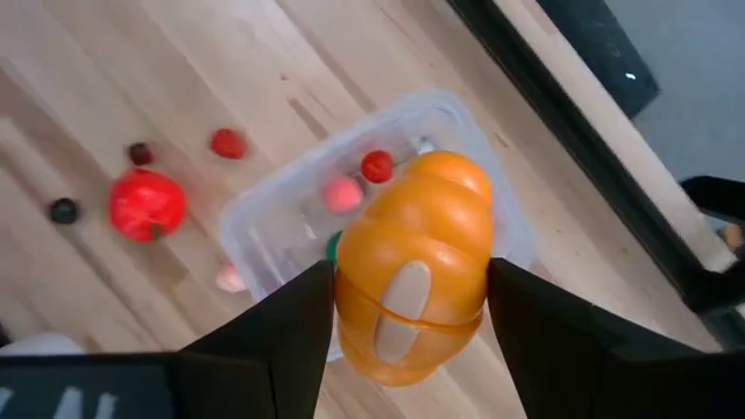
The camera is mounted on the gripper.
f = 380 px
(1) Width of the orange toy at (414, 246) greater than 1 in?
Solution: Yes
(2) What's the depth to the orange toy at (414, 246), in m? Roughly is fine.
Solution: About 0.09 m
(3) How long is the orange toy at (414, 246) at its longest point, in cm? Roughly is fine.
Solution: About 6 cm
